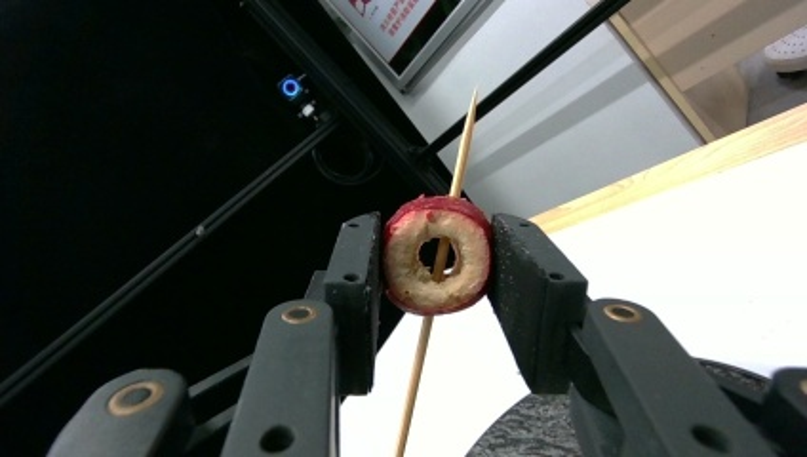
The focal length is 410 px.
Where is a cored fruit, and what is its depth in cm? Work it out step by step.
Location: (433, 218)
Endpoints: (436, 197), (436, 313)
Size in pixels = 313 - 197 = 116 px
Actual size ~ 2.9 cm
Depth = focal length * actual size / size in pixels = 410 * 2.9 / 116 = 10.2 cm
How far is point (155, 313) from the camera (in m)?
1.137
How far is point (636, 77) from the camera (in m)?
1.297
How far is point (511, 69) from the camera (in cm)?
147.3
